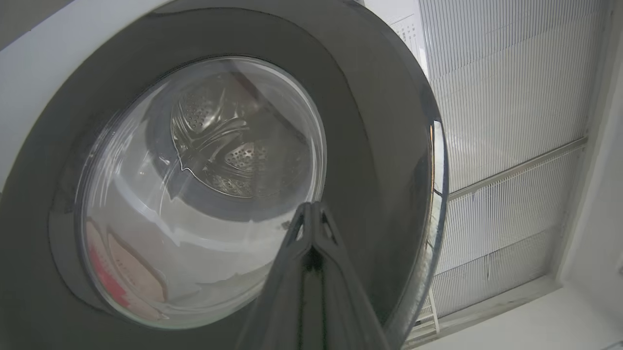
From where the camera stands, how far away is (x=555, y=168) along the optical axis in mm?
1771

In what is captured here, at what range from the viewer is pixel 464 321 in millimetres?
2224

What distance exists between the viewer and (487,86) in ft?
4.78

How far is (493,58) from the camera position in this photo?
139.2cm

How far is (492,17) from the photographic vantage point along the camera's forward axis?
4.272ft

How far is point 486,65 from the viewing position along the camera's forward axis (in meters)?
1.41

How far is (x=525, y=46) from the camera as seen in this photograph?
139.0 centimetres

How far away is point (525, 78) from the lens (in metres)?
1.47

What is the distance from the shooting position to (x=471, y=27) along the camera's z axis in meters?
1.31
